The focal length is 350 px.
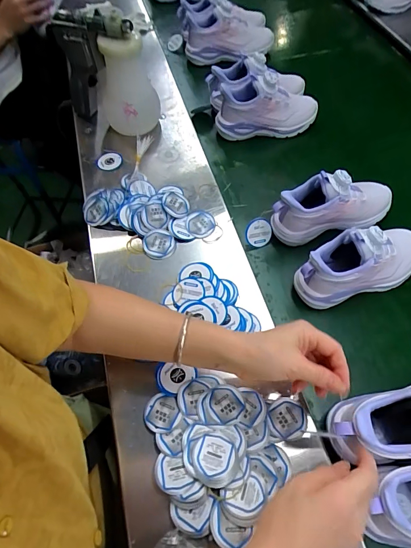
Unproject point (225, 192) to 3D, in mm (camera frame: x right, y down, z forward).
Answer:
(36, -147, 628)

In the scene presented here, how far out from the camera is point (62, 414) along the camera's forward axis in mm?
329

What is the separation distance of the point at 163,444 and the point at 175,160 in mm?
472

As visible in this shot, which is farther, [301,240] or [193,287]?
[301,240]

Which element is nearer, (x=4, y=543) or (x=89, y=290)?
(x=4, y=543)

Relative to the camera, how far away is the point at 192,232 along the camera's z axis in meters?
0.56

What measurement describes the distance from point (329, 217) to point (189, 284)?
9.43 inches

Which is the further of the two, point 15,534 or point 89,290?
point 89,290

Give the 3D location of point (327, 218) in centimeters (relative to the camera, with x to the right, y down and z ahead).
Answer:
(18.8, -8.6, 53.8)

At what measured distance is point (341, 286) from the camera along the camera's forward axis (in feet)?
1.59

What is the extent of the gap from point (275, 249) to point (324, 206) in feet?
0.36

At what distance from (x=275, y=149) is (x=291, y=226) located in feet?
0.77

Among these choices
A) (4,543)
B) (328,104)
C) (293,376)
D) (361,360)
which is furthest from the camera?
(328,104)

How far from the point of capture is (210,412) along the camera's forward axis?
0.42m

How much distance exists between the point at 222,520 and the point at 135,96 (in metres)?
0.70

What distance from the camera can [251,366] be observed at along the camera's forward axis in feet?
1.16

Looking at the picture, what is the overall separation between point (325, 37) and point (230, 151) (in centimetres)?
48.9

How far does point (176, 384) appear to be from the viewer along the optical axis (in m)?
0.44

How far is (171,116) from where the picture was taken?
2.276ft

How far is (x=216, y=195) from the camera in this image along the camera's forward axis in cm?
59.7

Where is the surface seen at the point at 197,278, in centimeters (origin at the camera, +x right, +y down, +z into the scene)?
(-1.1, 0.7, 51.3)

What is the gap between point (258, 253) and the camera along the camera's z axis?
0.58m

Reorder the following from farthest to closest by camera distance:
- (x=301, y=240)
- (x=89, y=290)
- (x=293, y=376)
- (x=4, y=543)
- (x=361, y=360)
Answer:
(x=301, y=240), (x=361, y=360), (x=89, y=290), (x=293, y=376), (x=4, y=543)
